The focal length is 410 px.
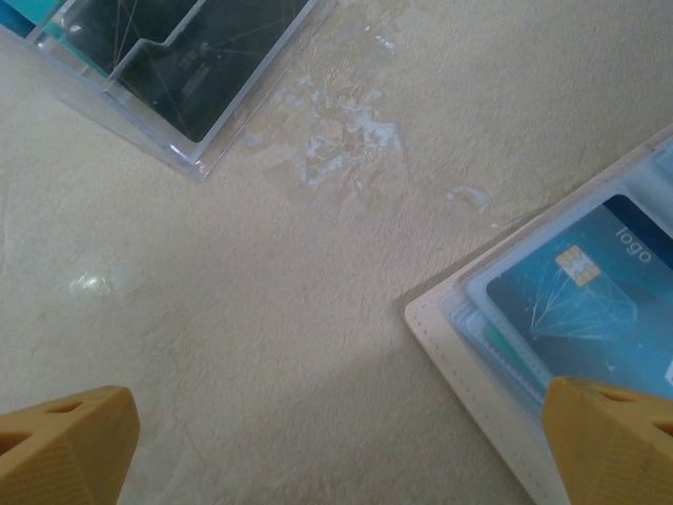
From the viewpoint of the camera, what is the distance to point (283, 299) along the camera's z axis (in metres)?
0.148

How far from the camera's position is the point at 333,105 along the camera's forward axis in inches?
6.62

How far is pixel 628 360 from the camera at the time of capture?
11.3cm

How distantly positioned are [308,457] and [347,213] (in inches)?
3.32

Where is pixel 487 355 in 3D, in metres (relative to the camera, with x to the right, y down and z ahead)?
(0.048, 0.032, 0.126)

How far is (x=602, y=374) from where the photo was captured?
11.4 centimetres

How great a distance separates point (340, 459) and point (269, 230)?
0.272 feet

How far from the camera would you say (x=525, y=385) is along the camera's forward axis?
0.120 metres

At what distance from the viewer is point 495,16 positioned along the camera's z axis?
0.167m

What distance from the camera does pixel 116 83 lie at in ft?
0.466

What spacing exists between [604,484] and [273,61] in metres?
0.178

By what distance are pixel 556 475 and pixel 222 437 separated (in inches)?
4.07

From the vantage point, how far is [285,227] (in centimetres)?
15.6

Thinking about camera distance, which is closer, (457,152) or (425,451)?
(425,451)

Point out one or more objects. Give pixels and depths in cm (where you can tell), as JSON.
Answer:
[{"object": "clear tray", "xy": [195, 163]}, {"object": "counter", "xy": [263, 316], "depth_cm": 14.7}]

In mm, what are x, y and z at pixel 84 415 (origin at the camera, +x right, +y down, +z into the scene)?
(-47, 31, 77)

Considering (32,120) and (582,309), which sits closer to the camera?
(582,309)

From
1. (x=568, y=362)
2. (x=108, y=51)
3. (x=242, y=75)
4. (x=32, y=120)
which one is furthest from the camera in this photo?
(x=32, y=120)
